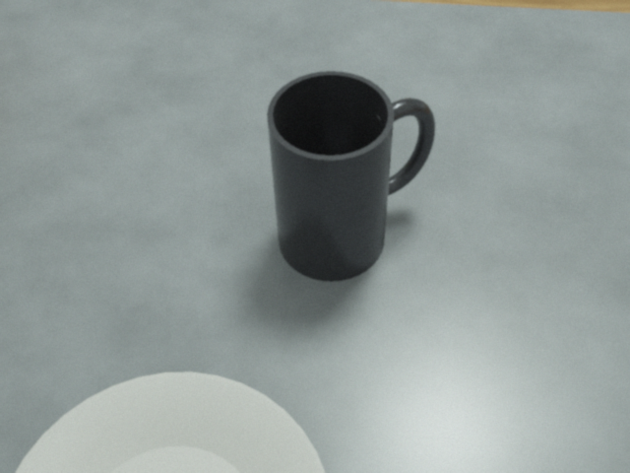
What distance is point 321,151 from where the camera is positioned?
488mm

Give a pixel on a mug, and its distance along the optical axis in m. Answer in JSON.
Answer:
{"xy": [341, 188], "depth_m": 0.421}

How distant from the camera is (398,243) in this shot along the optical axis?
1.651ft

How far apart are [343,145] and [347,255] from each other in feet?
0.218

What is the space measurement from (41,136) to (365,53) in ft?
0.788

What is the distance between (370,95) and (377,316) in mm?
126

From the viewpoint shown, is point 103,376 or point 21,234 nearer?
point 103,376

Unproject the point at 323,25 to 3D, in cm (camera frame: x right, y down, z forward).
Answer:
(0.6, -16.3, 63.4)

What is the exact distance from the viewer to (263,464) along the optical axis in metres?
0.409

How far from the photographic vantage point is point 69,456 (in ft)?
1.345

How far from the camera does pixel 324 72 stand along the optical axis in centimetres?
44.3

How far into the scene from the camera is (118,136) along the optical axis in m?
0.565

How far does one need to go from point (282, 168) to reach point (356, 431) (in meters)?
0.142

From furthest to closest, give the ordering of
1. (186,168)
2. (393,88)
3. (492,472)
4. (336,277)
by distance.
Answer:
(393,88) → (186,168) → (336,277) → (492,472)

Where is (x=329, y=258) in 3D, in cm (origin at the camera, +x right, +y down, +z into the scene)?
(0.8, 1.3, 46.9)

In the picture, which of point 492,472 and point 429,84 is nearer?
point 492,472

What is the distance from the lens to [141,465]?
41.6 cm

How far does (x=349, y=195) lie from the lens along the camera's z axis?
0.427 metres
